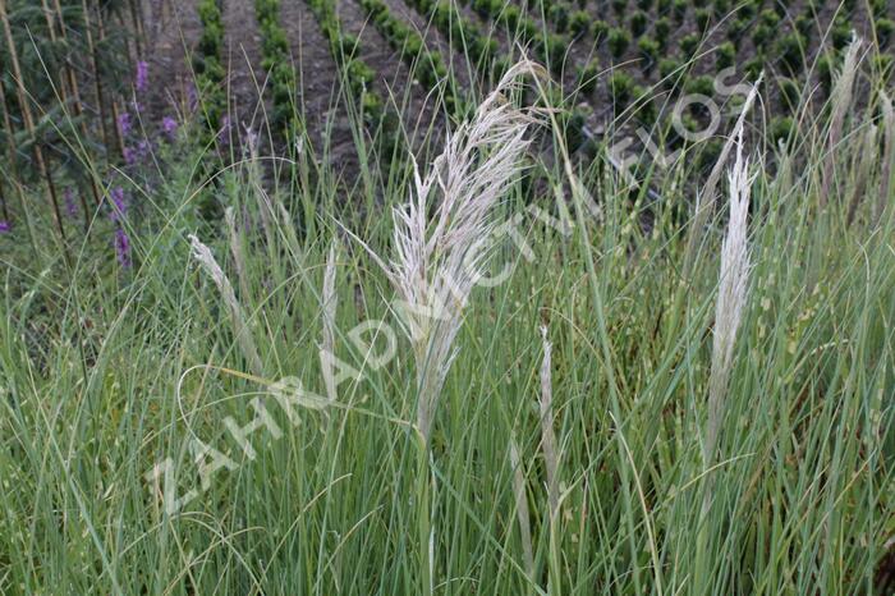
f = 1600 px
Measured point to point, point <435, 333> and the dry grass stalk at <453, 232> are 0.1 meters apart.
The camera is separated from the dry grass stalk at <453, 232> by 1.7 meters.
The image puts point <435, 333> at a depth of 1.7 meters.
The z-distance from the camera to point <426, 356> is 1.7 meters.
